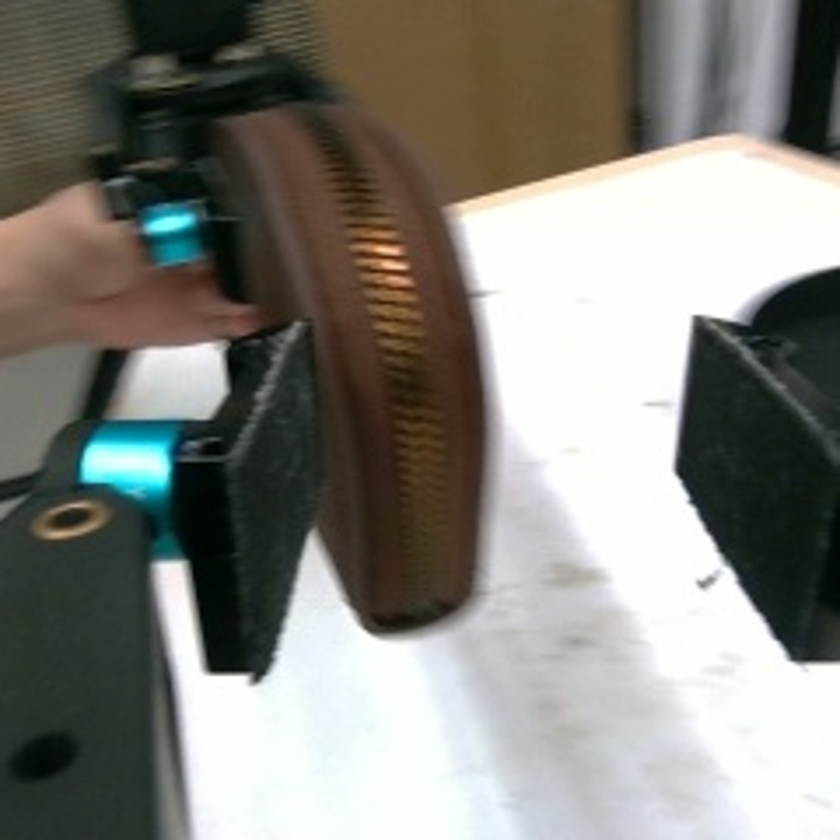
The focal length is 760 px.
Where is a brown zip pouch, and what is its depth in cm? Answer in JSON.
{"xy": [351, 267], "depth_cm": 11.6}
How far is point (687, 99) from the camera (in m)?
1.764
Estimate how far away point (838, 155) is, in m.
2.327
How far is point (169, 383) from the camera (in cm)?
45.5
